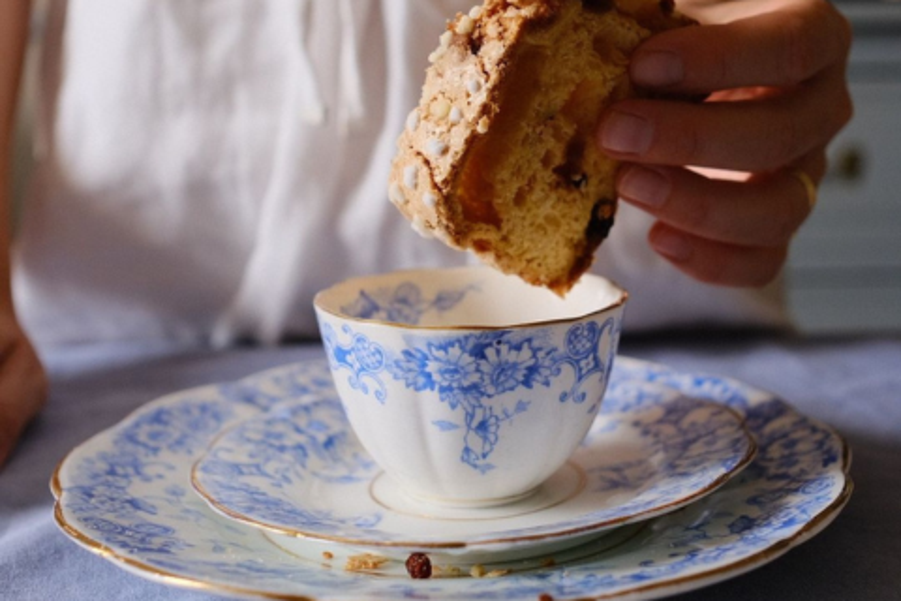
Grasp planning: width of the teacup at 468,376?
(A) 6.9 cm (B) 24.3 cm (C) 13.0 cm
Answer: (A)
What's the real length of the saucer at 558,515, longest dimension?
(A) 54.0 cm (B) 27.9 cm (C) 104.6 cm (D) 14.4 cm
Answer: (D)
What depth would a depth sensor at the camera report for the teacup at 468,376?
(A) 20.4 cm (B) 35.5 cm
Answer: (B)
